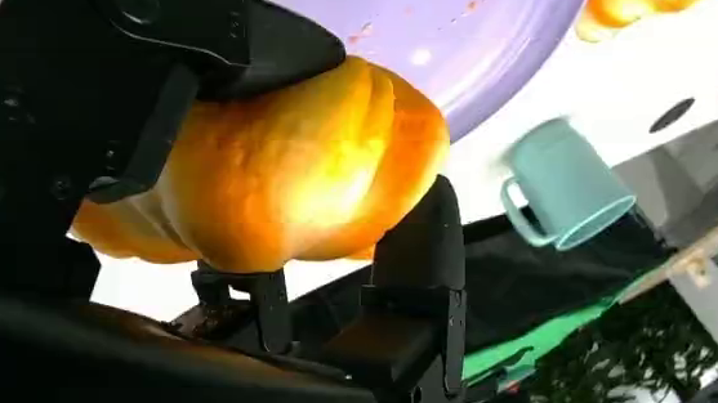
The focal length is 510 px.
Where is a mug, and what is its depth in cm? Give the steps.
Position in the image: (575, 196)
Edges: (516, 143), (594, 235)
Span in the image = √((594 − 516)² + (235 − 143)²) = 121 px
Physical span ≈ 10.8 cm
Depth = focal length × physical span / span in the image = 510 × 10.8 / 121 = 45.5 cm
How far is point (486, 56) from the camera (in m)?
0.296
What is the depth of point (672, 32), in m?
0.409
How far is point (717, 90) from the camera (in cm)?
59.2
